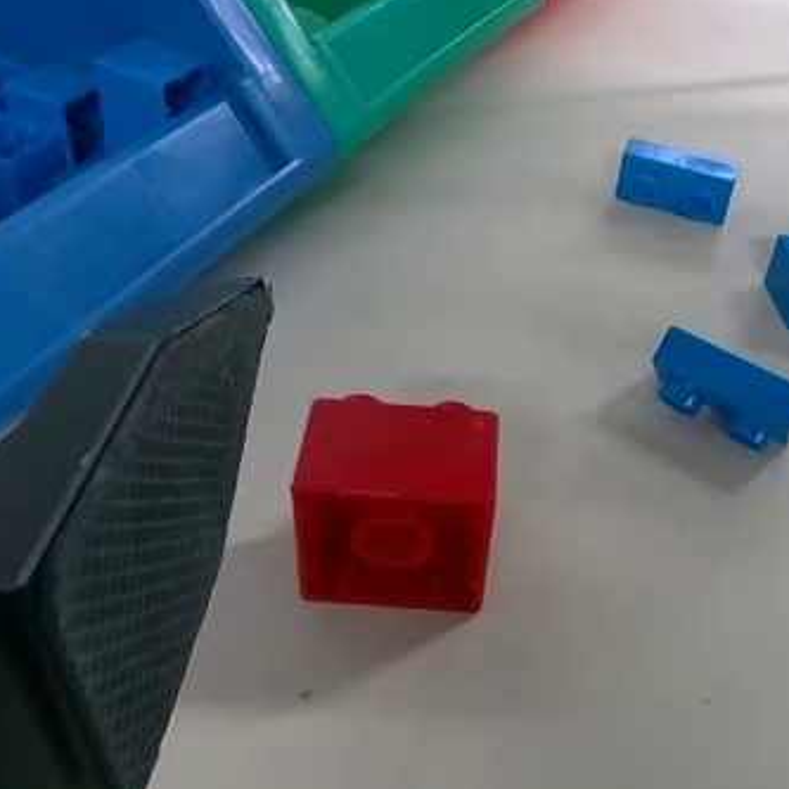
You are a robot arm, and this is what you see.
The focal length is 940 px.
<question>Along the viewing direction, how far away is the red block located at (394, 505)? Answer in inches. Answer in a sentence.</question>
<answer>Its depth is about 5.6 in.</answer>
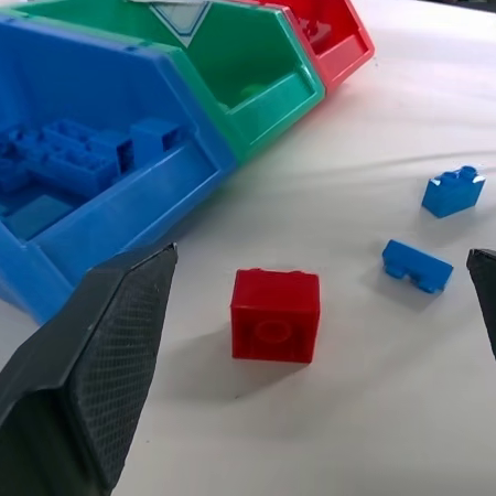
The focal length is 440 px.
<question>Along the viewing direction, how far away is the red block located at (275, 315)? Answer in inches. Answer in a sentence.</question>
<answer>Its depth is about 6.0 in.</answer>
